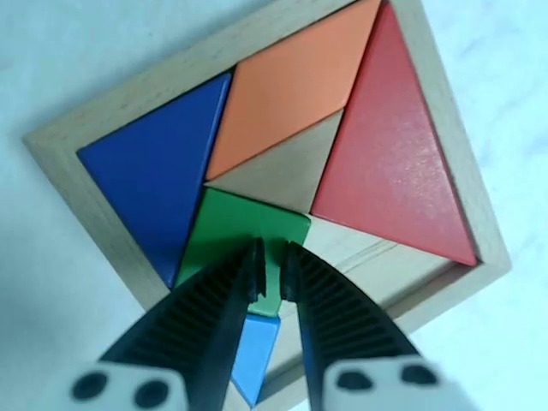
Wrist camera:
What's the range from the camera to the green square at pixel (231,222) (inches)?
4.7 in.

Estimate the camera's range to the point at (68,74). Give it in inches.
4.4 in.

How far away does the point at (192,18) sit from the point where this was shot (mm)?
115 mm.

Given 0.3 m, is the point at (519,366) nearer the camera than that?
Yes.

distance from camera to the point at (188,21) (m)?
0.115 m.

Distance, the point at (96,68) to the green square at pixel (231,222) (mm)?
59 mm.

